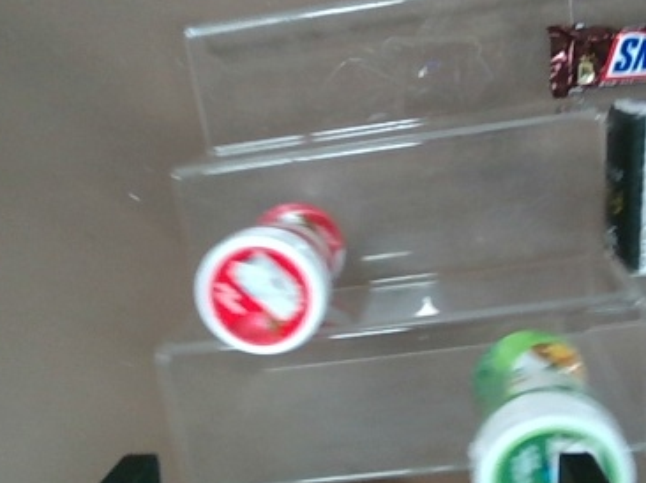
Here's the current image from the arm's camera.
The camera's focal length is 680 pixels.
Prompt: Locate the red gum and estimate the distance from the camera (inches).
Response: (x=265, y=282), 11.8 inches

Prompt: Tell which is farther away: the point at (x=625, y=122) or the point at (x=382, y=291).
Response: the point at (x=382, y=291)

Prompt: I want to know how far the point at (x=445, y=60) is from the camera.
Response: roughly 16.8 inches

